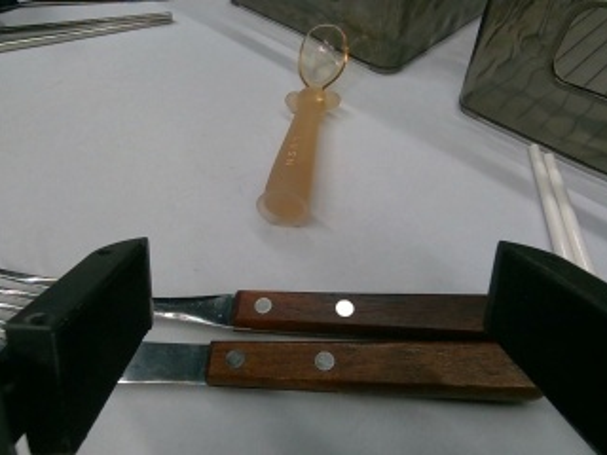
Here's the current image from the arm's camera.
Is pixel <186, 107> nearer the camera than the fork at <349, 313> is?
No

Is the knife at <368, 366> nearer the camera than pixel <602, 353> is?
No

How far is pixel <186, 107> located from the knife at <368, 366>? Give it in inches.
6.5 inches

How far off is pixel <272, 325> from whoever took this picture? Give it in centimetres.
13.4 centimetres

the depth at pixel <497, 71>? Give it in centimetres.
18.4 centimetres

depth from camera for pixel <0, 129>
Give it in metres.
0.215 metres

